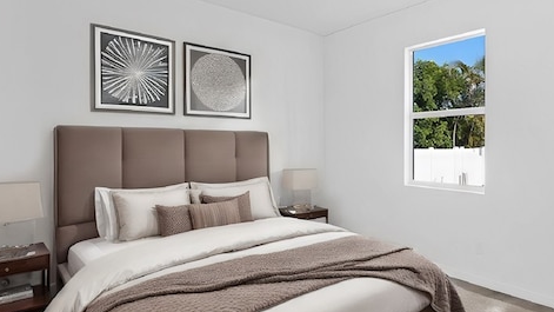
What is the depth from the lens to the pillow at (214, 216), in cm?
305.8
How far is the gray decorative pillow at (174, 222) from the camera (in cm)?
291.8
